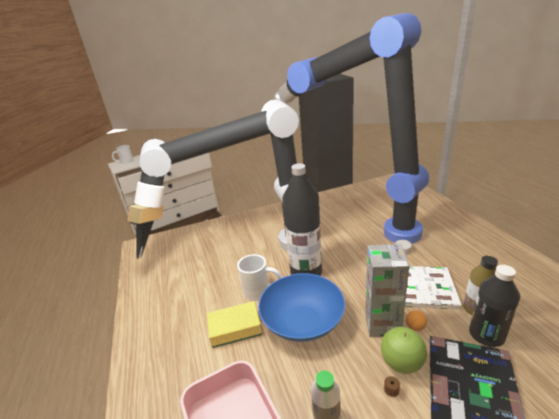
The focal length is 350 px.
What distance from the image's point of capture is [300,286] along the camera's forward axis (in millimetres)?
864

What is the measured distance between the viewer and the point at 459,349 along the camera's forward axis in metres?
0.694

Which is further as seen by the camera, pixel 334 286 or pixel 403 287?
pixel 334 286

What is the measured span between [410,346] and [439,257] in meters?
0.386

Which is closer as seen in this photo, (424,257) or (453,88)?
(424,257)

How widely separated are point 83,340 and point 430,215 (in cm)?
157.6

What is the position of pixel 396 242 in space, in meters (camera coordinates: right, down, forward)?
(0.332, 0.093, 0.989)

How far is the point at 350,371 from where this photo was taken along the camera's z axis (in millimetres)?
688

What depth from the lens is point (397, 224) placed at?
1013mm

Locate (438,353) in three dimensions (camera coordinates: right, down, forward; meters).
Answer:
(0.315, 0.285, 0.691)

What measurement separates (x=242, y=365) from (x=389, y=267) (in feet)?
1.103

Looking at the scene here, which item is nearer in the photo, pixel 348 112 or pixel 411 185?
pixel 411 185

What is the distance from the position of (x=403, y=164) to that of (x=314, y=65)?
14.31 inches

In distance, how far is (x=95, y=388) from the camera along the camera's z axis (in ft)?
4.559

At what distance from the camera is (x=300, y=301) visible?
85.2 cm

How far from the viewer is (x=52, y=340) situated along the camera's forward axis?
1.625 metres

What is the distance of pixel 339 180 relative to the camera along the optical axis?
2.270 m
